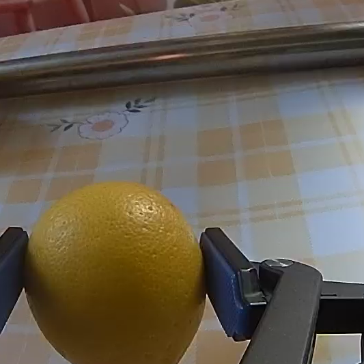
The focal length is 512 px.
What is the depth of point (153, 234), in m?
0.118
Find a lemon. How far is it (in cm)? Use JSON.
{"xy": [115, 274], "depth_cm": 11.2}
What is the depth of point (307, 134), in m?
0.260
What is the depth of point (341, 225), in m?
0.203
